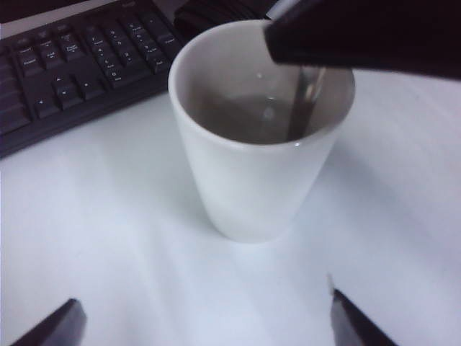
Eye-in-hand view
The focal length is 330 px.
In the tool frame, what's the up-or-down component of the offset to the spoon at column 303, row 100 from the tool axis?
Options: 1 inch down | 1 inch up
1 inch up
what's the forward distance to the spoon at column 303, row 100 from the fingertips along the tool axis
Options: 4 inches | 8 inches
4 inches
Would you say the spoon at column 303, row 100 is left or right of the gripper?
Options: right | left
right
